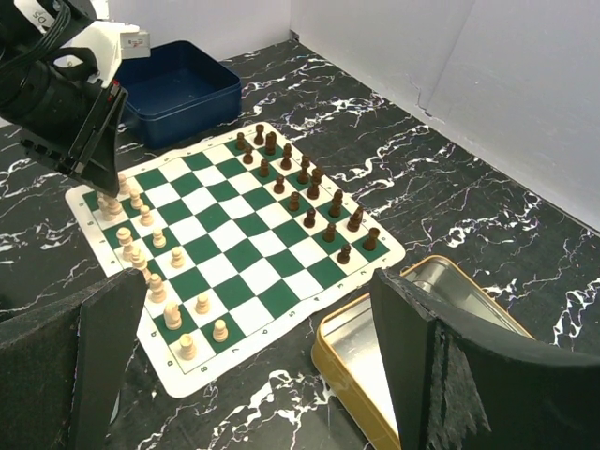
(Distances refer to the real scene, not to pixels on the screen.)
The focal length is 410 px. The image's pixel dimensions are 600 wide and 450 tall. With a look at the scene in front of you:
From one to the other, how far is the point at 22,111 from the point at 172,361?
26.4cm

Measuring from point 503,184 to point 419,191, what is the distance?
0.146 metres

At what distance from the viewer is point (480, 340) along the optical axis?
0.266ft

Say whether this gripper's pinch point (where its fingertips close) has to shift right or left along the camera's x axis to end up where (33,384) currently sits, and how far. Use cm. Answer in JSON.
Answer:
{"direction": "left", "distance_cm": 3.6}

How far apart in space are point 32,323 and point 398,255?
1.587 feet

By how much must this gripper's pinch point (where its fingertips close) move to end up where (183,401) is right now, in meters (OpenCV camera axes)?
(-0.096, 0.151, 0.233)

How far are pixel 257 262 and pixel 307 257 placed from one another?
0.064 meters

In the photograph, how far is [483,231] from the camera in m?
0.582

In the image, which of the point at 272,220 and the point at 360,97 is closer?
the point at 272,220

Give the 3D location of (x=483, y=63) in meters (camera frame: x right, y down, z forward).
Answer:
(0.285, -0.253, 0.651)

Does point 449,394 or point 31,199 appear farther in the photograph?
point 31,199

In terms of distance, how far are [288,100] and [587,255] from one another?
1.710 feet

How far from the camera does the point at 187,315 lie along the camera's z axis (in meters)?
0.439

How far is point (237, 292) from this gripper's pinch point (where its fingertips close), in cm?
32.7

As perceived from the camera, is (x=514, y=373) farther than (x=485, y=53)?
No

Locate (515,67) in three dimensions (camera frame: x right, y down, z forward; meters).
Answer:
(0.319, -0.233, 0.621)

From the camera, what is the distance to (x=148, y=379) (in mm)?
391

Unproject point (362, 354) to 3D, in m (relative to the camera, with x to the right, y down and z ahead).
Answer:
(0.066, 0.138, 0.435)

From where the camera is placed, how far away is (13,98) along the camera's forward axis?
29.6cm

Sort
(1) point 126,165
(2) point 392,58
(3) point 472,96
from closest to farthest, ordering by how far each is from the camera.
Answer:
(1) point 126,165 < (3) point 472,96 < (2) point 392,58

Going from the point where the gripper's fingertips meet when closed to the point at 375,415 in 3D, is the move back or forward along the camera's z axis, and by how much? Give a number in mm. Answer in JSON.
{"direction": "forward", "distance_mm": 204}

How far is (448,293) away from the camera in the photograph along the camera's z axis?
1.580ft

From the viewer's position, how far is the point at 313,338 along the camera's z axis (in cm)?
44.1

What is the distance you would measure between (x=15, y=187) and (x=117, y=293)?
53.5 cm

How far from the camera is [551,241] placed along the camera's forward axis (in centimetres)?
58.5

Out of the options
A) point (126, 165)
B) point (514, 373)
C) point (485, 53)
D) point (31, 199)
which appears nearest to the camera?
point (514, 373)

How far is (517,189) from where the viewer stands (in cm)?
65.0
